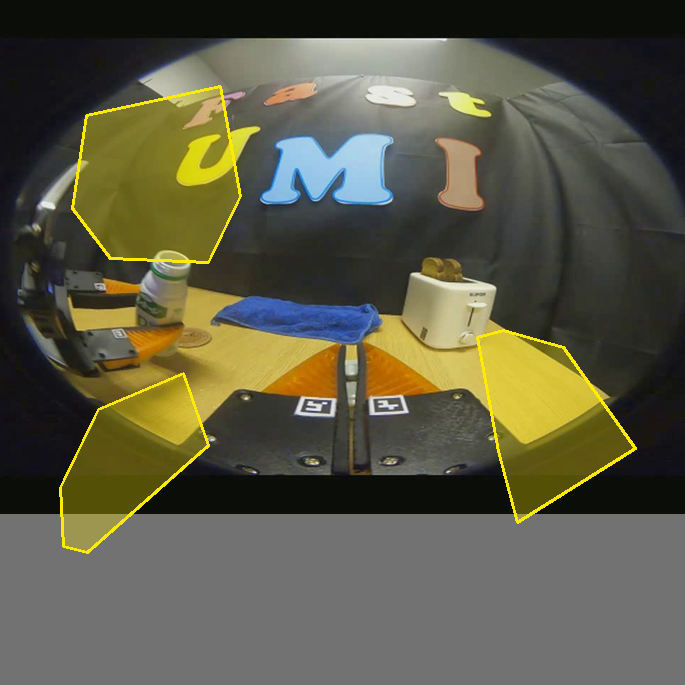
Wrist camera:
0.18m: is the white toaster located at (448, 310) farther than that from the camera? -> yep
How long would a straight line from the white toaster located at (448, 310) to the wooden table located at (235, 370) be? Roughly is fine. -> roughly 0.37m
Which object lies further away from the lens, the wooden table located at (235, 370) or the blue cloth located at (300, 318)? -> the blue cloth
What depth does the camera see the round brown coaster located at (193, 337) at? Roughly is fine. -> roughly 0.29m
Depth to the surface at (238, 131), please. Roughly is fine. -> roughly 0.60m
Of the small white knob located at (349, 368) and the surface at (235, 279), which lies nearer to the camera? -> the small white knob located at (349, 368)
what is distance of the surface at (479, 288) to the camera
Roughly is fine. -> roughly 0.34m
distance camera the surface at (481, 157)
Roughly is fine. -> roughly 0.51m
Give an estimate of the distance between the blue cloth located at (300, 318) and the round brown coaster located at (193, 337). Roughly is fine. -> roughly 0.24m
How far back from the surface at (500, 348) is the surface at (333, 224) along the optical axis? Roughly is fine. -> roughly 0.22m
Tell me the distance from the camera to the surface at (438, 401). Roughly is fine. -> roughly 0.06m
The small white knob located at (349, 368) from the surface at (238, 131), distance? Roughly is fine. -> roughly 0.89m
